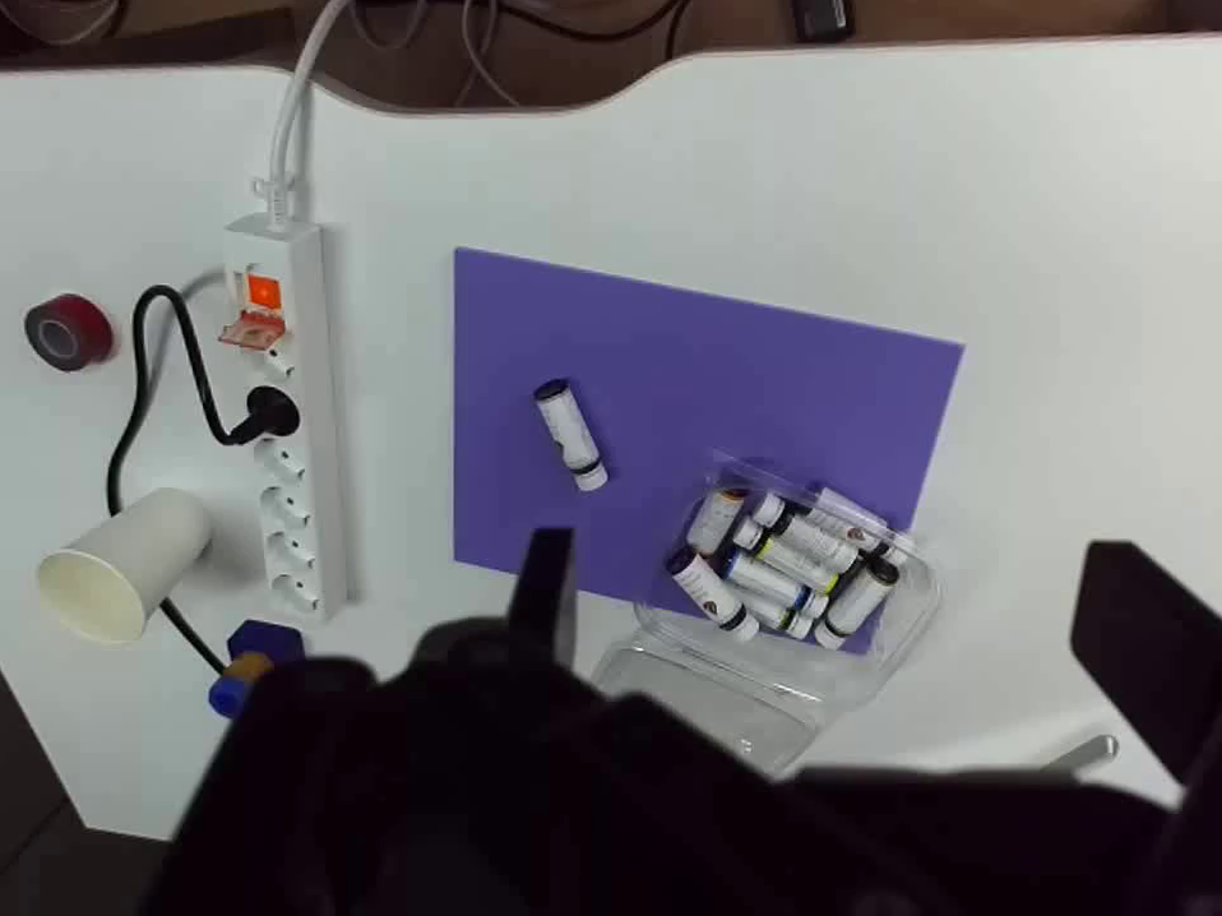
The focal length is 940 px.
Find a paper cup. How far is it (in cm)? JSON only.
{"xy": [116, 569], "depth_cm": 71.5}
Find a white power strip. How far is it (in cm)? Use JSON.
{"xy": [274, 257], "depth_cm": 60.0}
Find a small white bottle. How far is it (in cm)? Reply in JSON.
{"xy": [699, 582], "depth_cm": 65.6}
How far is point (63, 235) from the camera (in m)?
0.665
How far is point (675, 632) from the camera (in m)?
0.737
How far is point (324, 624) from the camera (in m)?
0.767
